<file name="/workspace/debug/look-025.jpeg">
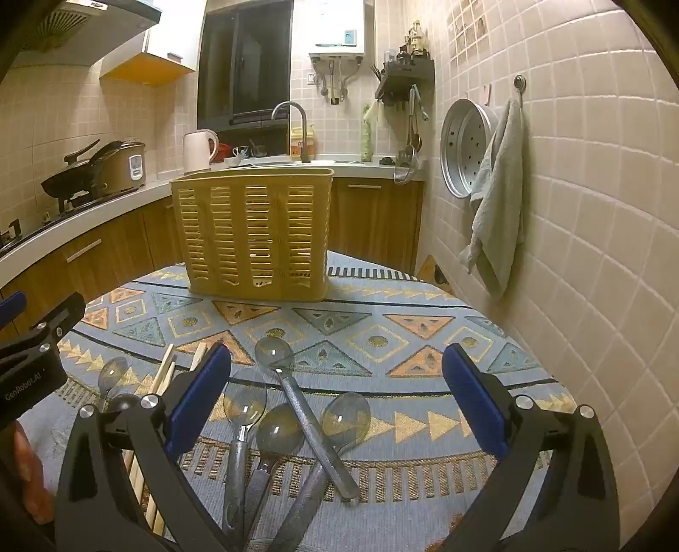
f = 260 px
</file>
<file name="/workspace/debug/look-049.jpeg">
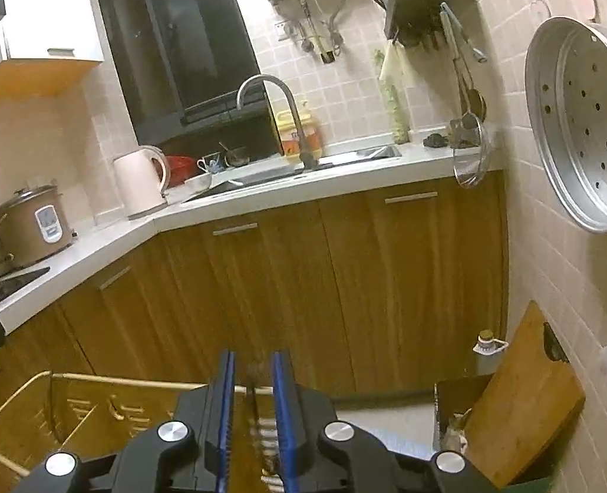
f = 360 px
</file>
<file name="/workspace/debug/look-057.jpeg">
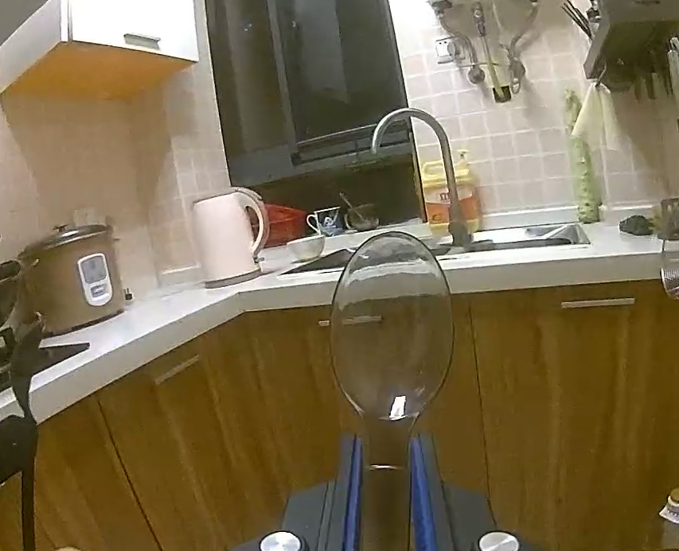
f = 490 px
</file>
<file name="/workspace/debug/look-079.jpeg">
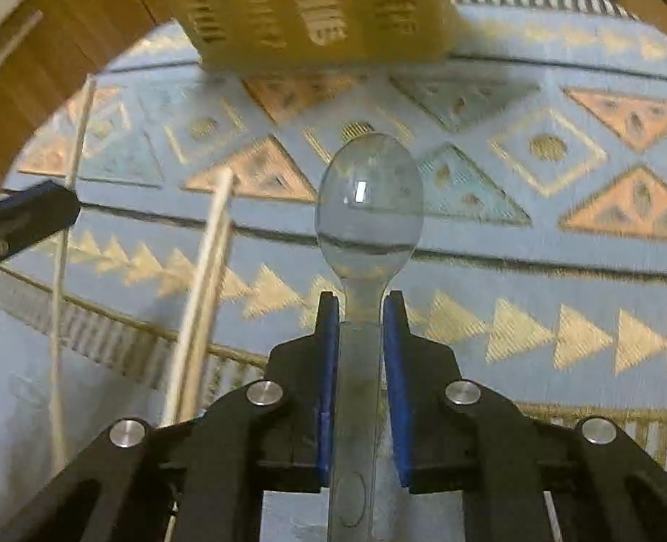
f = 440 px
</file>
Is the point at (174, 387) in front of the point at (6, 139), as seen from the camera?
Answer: yes
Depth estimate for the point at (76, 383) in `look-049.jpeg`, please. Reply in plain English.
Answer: The point at (76, 383) in `look-049.jpeg` appears at a camera distance of 7.0 inches.
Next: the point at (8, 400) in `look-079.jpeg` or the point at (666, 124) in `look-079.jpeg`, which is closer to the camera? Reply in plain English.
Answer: Between the point at (666, 124) in `look-079.jpeg` and the point at (8, 400) in `look-079.jpeg`, the nearer to the camera turns out to be the point at (666, 124) in `look-079.jpeg`.
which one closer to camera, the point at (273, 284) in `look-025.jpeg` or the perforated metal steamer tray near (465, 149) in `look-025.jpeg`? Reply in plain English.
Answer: Between the point at (273, 284) in `look-025.jpeg` and the perforated metal steamer tray near (465, 149) in `look-025.jpeg`, the one that comes first in depth is the point at (273, 284) in `look-025.jpeg`.
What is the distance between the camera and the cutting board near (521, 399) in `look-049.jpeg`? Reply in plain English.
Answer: The distance from the camera to the cutting board near (521, 399) in `look-049.jpeg` is 25.4 inches.
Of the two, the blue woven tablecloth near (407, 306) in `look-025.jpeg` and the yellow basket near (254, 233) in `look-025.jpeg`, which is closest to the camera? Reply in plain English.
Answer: Between the blue woven tablecloth near (407, 306) in `look-025.jpeg` and the yellow basket near (254, 233) in `look-025.jpeg`, the one more in the foreground is the yellow basket.
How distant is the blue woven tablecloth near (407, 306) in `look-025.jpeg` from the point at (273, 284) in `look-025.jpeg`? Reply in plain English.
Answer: A straight line from the point at (273, 284) in `look-025.jpeg` to the blue woven tablecloth near (407, 306) in `look-025.jpeg` would be 6.3 inches long.
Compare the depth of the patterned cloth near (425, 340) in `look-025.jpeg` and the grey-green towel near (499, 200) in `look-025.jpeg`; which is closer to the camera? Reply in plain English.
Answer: Looking at the patterned cloth near (425, 340) in `look-025.jpeg` and the grey-green towel near (499, 200) in `look-025.jpeg`, what sits nearer the lens is the patterned cloth.
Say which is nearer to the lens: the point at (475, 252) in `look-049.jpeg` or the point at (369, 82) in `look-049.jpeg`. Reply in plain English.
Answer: Depth-wise, of the point at (475, 252) in `look-049.jpeg` and the point at (369, 82) in `look-049.jpeg`, the nearer is the point at (475, 252) in `look-049.jpeg`.
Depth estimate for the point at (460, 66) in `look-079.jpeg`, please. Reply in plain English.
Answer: In camera coordinates, the point at (460, 66) in `look-079.jpeg` has a depth of 9.2 inches.
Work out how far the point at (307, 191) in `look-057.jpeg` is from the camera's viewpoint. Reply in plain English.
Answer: The point at (307, 191) in `look-057.jpeg` has a depth from the camera of 67.2 inches.
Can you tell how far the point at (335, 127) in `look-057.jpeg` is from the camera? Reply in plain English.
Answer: Along the camera's viewing axis, the point at (335, 127) in `look-057.jpeg` is 63.9 inches out.
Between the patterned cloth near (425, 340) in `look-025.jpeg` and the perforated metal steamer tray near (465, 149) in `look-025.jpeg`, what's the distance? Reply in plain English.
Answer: The distance from the patterned cloth near (425, 340) in `look-025.jpeg` to the perforated metal steamer tray near (465, 149) in `look-025.jpeg` is 24.8 inches.
